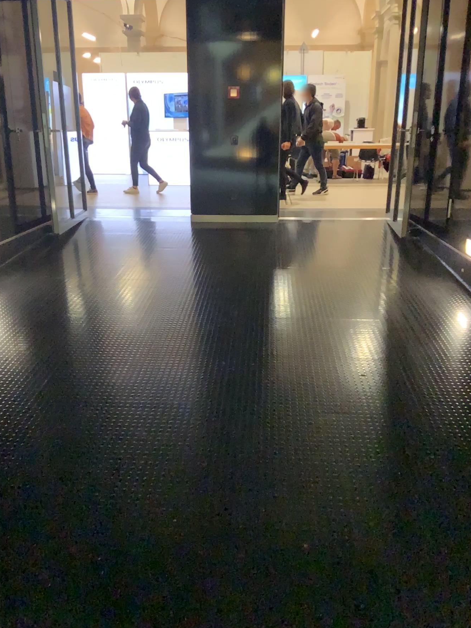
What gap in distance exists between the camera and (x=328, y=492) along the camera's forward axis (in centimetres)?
228

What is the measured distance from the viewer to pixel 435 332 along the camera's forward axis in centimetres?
371

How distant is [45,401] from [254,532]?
1.39m

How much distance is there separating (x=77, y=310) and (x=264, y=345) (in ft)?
4.79

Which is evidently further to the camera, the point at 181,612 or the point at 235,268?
the point at 235,268

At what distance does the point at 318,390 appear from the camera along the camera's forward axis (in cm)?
303

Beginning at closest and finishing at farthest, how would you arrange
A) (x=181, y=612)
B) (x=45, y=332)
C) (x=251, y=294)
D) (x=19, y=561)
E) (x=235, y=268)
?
(x=181, y=612) → (x=19, y=561) → (x=45, y=332) → (x=251, y=294) → (x=235, y=268)

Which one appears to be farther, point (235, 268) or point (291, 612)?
point (235, 268)

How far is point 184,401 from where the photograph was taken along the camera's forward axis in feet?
9.64

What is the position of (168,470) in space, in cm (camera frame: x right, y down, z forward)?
(-28, 66, 241)

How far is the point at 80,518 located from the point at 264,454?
0.81 meters

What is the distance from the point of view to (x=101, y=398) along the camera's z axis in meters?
2.96

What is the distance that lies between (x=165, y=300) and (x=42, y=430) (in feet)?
5.91

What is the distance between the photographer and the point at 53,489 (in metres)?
2.29

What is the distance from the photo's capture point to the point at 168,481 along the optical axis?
7.68 feet

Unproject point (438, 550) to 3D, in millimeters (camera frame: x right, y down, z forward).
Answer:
(698, 817, 1980)

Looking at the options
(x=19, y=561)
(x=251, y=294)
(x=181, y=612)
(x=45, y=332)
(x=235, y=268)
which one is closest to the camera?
(x=181, y=612)

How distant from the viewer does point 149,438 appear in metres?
2.62

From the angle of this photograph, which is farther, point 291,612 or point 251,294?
point 251,294

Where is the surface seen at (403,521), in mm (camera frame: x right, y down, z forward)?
(619, 766, 2116)

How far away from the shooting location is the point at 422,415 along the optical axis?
2802 millimetres

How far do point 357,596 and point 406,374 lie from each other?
1.60 metres

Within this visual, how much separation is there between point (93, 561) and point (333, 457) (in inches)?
42.8
